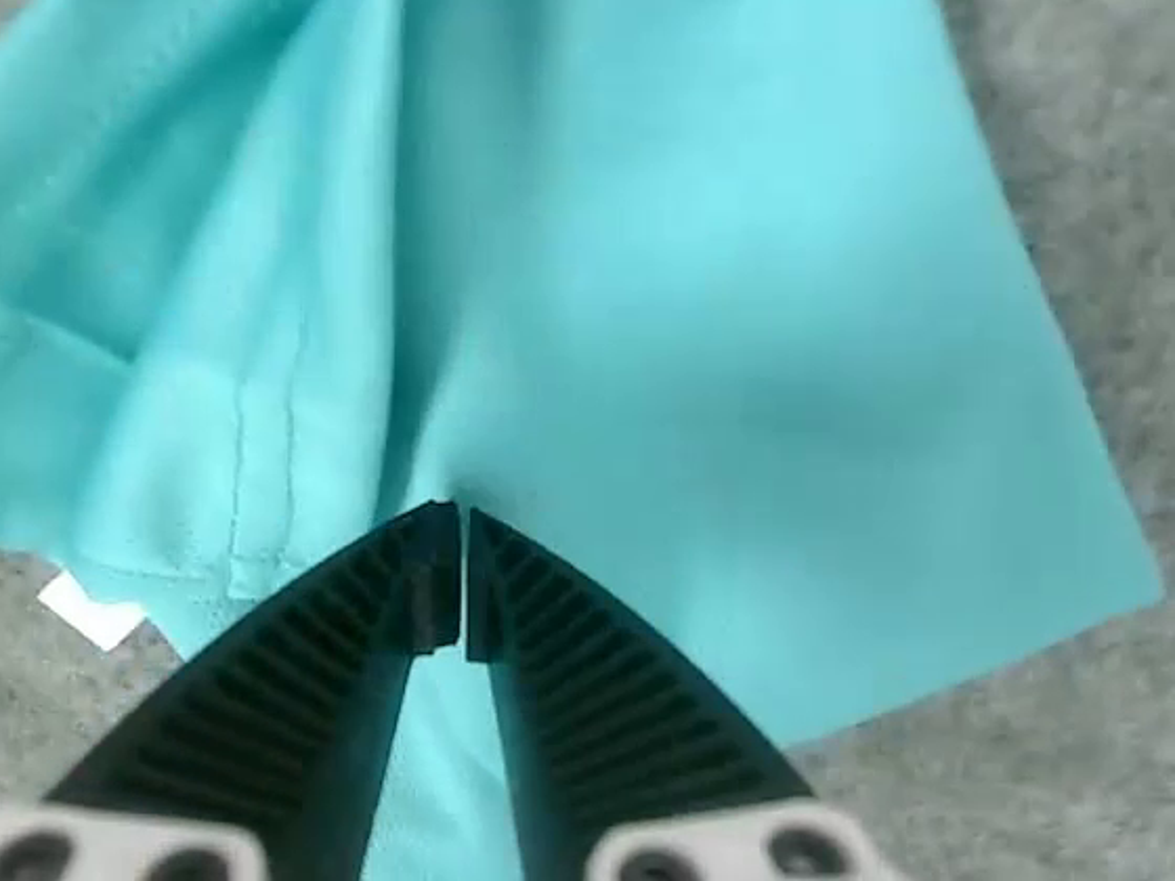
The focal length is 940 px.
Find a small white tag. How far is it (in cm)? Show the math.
Location: (105, 624)
Opposite edges: (58, 579), (129, 635)
Size in pixels = √((129 − 58)² + (635 − 579)²) = 90 px
Actual size ≈ 1.6 cm
Depth = focal length × actual size ÷ size in pixels = 940 × 1.6 ÷ 90 = 16.7 cm
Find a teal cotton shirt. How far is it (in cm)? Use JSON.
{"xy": [561, 204], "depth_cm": 13.1}
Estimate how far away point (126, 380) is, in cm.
13.9
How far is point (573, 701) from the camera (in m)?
0.095
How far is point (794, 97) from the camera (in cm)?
12.4
